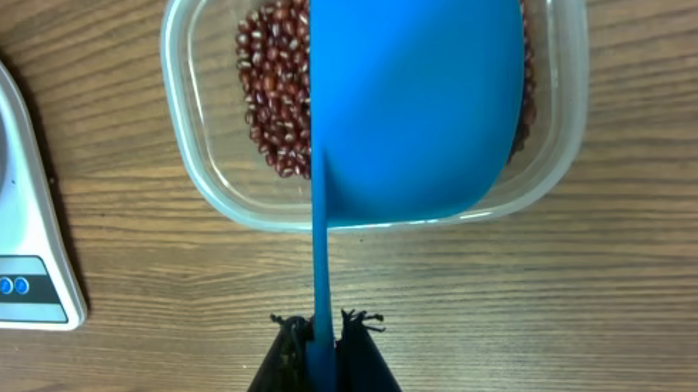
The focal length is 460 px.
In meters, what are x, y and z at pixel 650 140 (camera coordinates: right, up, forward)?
(0.145, 0.027, 0.223)

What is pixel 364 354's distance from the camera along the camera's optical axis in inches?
2.99

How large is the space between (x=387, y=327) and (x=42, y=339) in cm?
26.8

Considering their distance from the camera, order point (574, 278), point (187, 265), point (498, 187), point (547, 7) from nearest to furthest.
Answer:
point (547, 7)
point (498, 187)
point (574, 278)
point (187, 265)

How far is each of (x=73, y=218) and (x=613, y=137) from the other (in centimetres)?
33.1

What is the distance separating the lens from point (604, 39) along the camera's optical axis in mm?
214

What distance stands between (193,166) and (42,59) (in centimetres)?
16.9

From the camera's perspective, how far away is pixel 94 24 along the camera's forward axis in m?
0.265

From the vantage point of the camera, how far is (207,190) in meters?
0.197

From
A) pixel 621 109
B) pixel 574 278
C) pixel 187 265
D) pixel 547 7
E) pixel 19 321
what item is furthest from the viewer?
pixel 19 321

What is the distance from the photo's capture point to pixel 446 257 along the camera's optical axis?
262 millimetres

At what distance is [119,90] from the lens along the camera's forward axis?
27.5 centimetres

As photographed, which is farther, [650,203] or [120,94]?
[120,94]

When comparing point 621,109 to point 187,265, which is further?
point 187,265

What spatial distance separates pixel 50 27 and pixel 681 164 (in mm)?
357

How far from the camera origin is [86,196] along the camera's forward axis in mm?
303

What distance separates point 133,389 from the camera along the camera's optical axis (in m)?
0.345

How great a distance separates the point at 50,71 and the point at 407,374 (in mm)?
292

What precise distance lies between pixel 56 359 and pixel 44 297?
0.236 ft

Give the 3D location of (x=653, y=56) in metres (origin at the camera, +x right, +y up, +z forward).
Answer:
(0.140, 0.065, 0.212)

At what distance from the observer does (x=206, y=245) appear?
294mm

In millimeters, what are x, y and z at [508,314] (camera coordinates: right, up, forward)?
(90, -66, 265)
